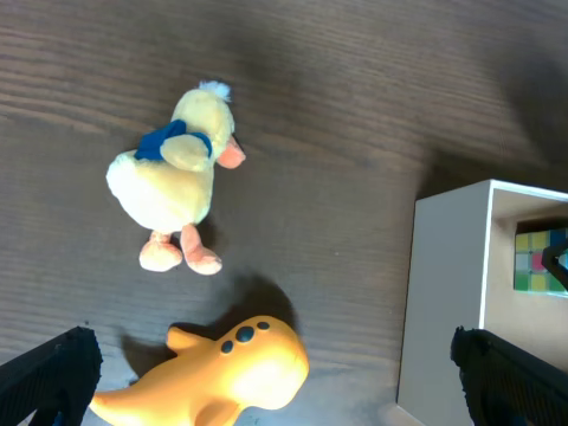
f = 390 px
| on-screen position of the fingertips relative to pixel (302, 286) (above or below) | below |
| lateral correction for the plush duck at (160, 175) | left |
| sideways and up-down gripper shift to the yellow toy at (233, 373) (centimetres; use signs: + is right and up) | -3, -14 |
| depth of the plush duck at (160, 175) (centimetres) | 27 |
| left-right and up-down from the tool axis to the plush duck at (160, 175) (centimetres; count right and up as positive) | -8, -2 |
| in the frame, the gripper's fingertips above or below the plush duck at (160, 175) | below |
